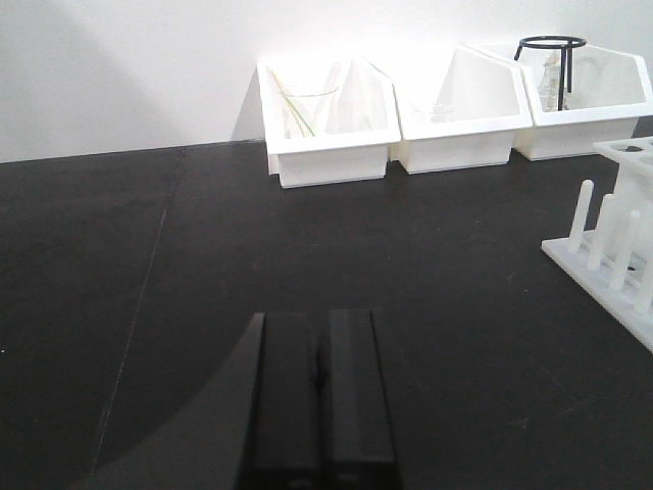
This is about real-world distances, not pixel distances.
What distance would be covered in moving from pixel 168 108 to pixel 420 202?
0.423 meters

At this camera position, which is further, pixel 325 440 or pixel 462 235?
pixel 462 235

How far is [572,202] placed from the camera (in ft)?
1.752

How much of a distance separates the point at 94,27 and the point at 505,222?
0.595m

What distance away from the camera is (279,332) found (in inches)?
4.13

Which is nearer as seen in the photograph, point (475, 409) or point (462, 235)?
point (475, 409)

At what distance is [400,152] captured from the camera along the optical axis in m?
0.638

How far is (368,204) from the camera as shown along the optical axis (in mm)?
562

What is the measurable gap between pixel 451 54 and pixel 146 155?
0.489 m

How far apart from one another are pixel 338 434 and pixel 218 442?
18 millimetres

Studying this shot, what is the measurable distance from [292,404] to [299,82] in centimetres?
71.5

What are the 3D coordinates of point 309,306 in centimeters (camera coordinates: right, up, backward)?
(-0.2, -6.9, -40.6)

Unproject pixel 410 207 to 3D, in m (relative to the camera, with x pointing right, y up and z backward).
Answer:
(0.108, 0.015, -0.547)

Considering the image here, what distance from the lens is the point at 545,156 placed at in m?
0.640

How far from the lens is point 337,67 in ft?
2.473

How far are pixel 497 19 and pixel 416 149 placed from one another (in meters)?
0.311

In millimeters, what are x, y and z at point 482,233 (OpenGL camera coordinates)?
(167, -11, -491)

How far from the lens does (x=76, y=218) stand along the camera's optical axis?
0.578 m

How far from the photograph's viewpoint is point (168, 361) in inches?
14.17

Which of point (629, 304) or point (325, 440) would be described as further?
point (629, 304)

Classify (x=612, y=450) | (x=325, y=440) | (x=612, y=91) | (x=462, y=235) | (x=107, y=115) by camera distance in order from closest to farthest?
1. (x=325, y=440)
2. (x=612, y=450)
3. (x=462, y=235)
4. (x=612, y=91)
5. (x=107, y=115)

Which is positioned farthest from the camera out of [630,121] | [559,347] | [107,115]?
[107,115]

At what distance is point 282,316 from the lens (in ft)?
0.364
